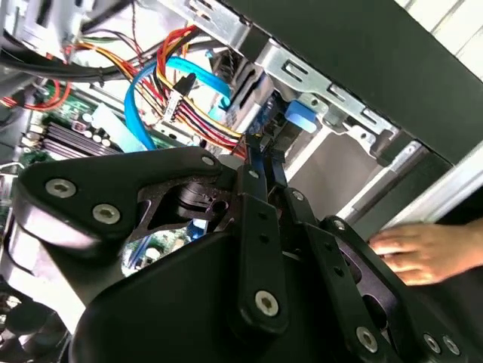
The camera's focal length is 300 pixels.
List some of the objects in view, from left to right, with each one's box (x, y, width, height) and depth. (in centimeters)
black cable: [0, 29, 214, 54], 18.2 cm
black cable: [0, 30, 52, 34], 16.9 cm
red cable: [3, 81, 57, 29], 26.4 cm
green circuit board: [19, 150, 35, 18], 31.5 cm
red cable: [24, 82, 47, 30], 26.6 cm
green circuit board: [45, 85, 129, 64], 28.9 cm
green circuit board: [122, 228, 69, 48], 39.8 cm
red cable: [183, 107, 54, 40], 15.3 cm
black cable: [188, 39, 37, 13], 21.2 cm

